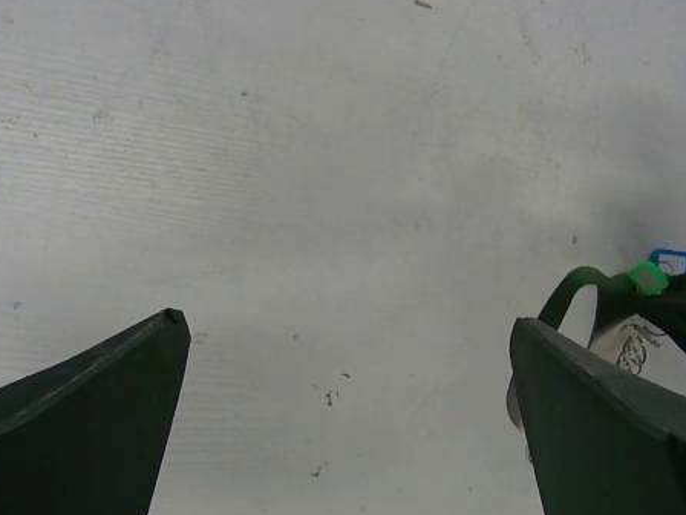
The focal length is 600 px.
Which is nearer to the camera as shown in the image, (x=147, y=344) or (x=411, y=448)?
(x=147, y=344)

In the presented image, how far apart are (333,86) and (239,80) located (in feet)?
0.171

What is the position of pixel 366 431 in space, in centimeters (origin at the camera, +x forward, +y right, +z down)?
(35.3, 1.4, 10.2)

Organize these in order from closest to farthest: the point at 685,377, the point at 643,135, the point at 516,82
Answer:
the point at 516,82, the point at 643,135, the point at 685,377

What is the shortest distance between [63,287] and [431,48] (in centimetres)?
24.1

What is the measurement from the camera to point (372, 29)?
34.2 cm

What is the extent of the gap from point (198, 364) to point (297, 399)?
0.059 metres

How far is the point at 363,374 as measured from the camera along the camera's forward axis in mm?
350

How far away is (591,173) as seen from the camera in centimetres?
40.8

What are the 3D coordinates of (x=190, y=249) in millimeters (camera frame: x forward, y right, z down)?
(311, -78, -4)

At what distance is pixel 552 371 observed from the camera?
11.5cm

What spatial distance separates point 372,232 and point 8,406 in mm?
269

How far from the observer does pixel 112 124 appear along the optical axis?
294mm

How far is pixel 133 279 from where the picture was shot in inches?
11.86

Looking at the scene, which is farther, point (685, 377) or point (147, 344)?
point (685, 377)

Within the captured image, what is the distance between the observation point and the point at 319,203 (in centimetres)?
33.5

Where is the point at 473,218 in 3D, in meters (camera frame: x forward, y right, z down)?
(0.373, 0.082, -0.024)

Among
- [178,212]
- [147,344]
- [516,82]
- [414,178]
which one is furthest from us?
[516,82]

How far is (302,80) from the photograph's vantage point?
32.8 cm

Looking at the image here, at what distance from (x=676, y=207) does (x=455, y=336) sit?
21.1 centimetres

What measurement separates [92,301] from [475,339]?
223 millimetres

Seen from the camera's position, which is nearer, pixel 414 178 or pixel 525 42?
pixel 414 178

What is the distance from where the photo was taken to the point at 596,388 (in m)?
0.094
